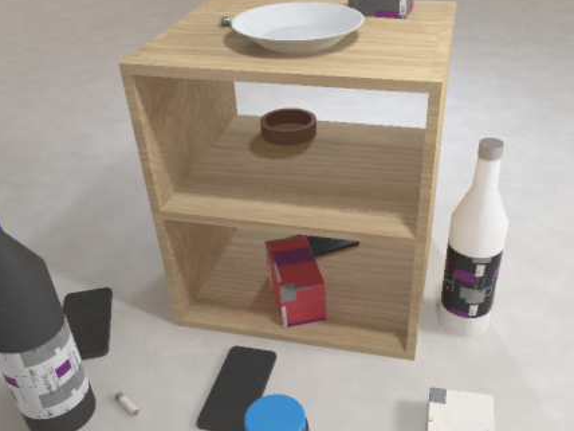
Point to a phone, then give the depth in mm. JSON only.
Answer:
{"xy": [90, 321], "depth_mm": 948}

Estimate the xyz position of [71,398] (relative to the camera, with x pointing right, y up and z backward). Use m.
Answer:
(-0.269, -0.229, -0.760)

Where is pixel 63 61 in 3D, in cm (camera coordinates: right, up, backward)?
(-71.8, 49.5, -201.7)

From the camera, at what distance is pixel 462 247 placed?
80.3 cm

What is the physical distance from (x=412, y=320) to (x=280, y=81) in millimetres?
365

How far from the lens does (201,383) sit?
0.839m

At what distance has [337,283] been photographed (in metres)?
0.983

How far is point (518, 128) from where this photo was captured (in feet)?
4.779

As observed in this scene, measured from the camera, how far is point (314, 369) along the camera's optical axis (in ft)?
2.777

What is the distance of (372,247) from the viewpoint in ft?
3.479

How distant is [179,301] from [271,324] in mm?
143

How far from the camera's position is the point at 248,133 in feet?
3.309

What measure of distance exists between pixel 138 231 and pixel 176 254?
0.308 m

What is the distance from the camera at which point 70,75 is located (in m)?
1.900
